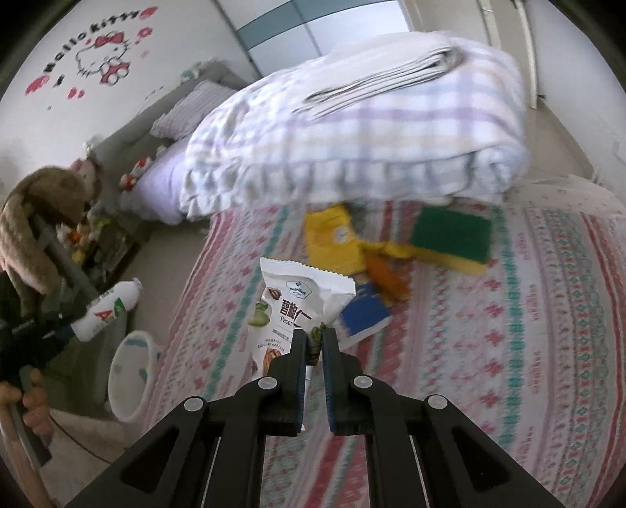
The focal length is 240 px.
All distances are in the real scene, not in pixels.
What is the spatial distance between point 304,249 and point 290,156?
0.126 metres

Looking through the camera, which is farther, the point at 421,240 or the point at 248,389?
the point at 421,240

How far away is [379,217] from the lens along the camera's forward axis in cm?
29.4

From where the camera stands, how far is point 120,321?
33.17 inches

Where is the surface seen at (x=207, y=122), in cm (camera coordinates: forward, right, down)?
(41.8, -23.7, -33.8)

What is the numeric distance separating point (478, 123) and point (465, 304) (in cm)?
16.8

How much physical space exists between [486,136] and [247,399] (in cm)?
24.2

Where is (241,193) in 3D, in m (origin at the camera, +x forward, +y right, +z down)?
(0.346, -0.112, -0.126)

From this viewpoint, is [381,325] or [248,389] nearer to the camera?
[248,389]

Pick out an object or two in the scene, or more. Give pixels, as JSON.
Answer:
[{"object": "snack bag", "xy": [297, 309]}]

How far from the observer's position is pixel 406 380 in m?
0.182

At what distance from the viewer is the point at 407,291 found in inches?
8.57

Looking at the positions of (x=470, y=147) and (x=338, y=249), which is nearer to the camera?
(x=470, y=147)

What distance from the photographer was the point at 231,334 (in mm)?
278

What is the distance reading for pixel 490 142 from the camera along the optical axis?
141mm

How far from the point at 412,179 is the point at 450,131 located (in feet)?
0.250

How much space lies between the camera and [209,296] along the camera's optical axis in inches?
13.00

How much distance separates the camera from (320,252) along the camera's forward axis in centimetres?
27.1
